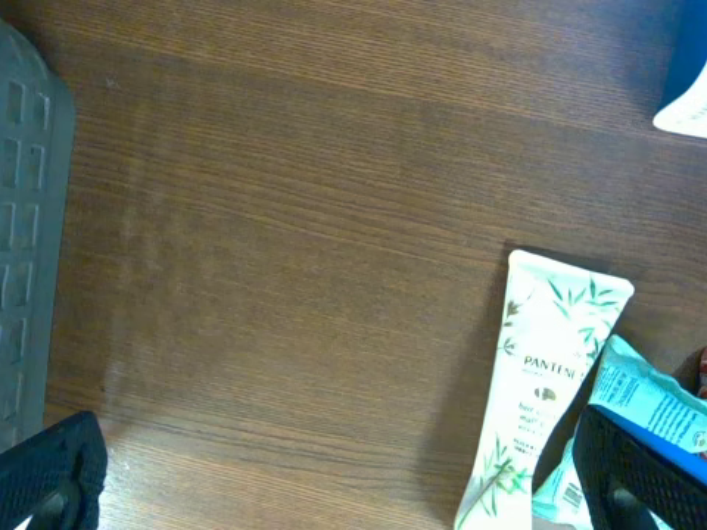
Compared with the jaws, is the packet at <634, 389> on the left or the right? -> right
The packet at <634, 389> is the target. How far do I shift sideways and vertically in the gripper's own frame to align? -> 17.7cm right / 12.1cm down
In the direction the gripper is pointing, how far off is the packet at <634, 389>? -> 15.5cm
